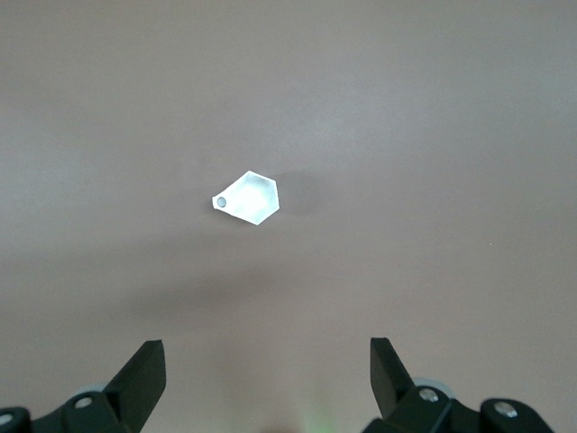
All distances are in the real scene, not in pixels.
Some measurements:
<question>I'm wondering how far pixel x=68, y=23 is from pixel x=554, y=226.</question>
<answer>96.8 centimetres</answer>
<question>Please report the distance between the lens and pixel x=18, y=71.</question>
<answer>61.4 centimetres</answer>
<question>how far away is pixel x=444, y=205 from the camera in this shot</question>
<answer>66.0 centimetres</answer>
<question>depth of pixel x=470, y=135</question>
<answer>64.3 centimetres</answer>
<question>How much distance separates the camera from pixel x=68, y=23?</question>
<answer>60.4 centimetres</answer>
